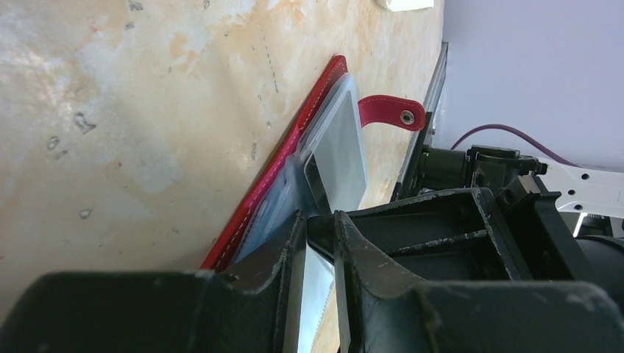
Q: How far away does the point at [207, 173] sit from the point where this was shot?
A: 10 cm.
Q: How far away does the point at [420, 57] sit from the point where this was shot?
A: 39 cm.
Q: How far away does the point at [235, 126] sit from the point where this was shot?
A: 11 cm.
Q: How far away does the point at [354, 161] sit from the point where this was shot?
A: 20 cm.
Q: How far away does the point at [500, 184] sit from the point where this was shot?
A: 40 cm.
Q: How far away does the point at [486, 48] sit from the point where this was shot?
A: 62 cm.
